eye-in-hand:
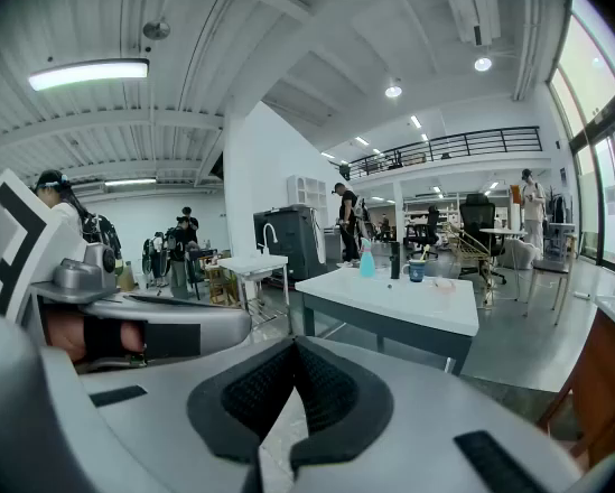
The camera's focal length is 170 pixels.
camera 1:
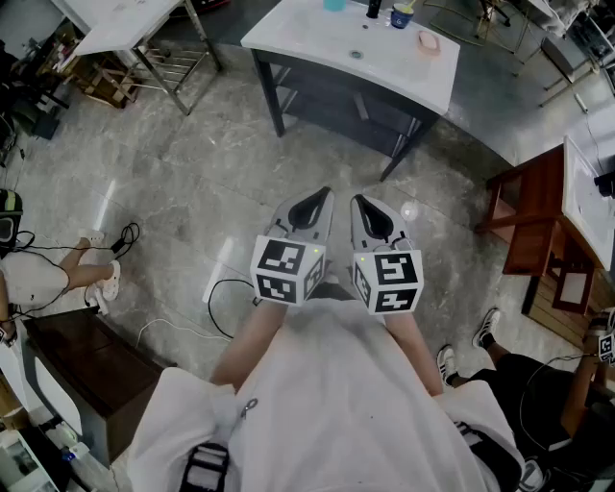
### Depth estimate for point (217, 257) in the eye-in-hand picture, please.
2.18 metres

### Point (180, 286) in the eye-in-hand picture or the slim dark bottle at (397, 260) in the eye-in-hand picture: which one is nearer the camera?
the slim dark bottle at (397, 260) in the eye-in-hand picture

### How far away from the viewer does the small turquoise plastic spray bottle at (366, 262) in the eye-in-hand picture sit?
0.84 metres

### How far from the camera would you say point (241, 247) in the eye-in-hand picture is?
1.93 metres

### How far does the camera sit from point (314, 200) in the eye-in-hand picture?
3.71 metres

